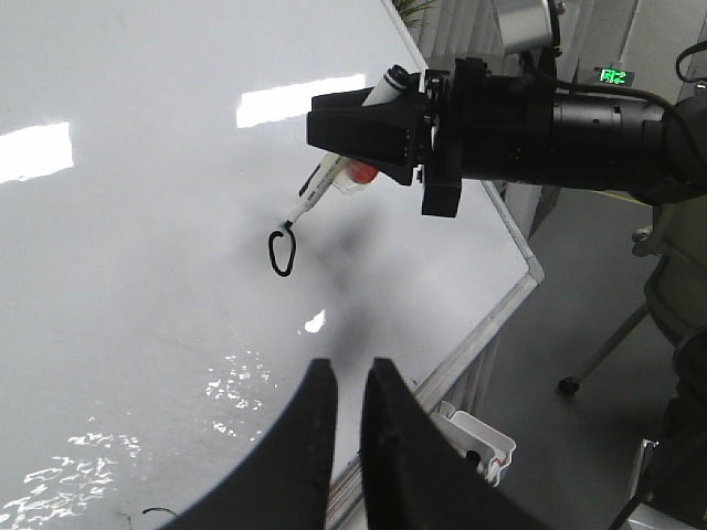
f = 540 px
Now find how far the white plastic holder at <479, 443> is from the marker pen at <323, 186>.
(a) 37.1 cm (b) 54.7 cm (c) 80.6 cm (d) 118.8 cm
a
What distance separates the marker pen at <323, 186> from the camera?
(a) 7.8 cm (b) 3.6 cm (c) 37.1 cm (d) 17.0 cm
c
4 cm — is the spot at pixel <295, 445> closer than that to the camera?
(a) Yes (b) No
b
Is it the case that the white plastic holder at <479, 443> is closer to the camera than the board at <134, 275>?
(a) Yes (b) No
b
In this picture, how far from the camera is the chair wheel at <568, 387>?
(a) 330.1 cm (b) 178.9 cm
b
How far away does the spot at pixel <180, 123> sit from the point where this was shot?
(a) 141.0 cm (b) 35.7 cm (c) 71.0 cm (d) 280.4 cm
b
